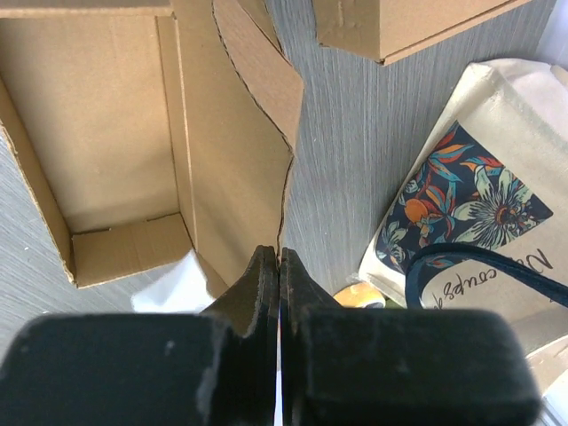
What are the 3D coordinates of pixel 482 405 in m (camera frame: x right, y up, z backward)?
(0.017, -0.016, -0.029)

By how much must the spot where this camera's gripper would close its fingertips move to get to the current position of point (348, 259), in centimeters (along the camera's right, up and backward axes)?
(9.8, -4.8, -37.1)

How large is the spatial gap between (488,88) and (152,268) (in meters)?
0.350

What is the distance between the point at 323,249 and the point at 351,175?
126mm

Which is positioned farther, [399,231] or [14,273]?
[399,231]

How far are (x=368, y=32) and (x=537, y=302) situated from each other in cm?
23.1

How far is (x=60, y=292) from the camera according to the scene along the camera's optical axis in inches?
13.06

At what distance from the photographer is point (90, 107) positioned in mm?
223

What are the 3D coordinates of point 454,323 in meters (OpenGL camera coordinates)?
(0.017, -0.011, -0.034)

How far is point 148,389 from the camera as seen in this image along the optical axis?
3.0 cm

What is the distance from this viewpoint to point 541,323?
25.0cm

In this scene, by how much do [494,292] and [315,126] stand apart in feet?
0.688

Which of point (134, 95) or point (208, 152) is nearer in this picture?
point (208, 152)

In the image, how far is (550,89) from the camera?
324mm

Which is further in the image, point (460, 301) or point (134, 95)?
point (460, 301)

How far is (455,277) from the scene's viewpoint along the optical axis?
0.322 meters

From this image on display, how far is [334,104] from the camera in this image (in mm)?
308

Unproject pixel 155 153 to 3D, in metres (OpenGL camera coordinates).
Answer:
(-0.098, 0.046, -0.263)

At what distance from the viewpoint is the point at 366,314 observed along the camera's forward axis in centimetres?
3.5

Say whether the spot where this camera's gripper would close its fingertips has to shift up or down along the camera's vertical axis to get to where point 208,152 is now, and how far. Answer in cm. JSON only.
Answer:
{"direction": "up", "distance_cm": 5.3}

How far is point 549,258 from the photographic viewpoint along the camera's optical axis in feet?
0.951

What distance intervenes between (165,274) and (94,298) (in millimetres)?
74

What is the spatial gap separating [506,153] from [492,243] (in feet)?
0.283

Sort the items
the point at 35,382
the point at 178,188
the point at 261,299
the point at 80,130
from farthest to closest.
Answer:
the point at 178,188 → the point at 80,130 → the point at 261,299 → the point at 35,382

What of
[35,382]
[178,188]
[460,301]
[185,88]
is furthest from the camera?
[460,301]

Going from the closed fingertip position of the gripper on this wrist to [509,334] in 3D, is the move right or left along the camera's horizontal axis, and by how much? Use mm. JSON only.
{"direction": "right", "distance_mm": 26}

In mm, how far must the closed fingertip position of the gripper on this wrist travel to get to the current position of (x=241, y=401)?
97
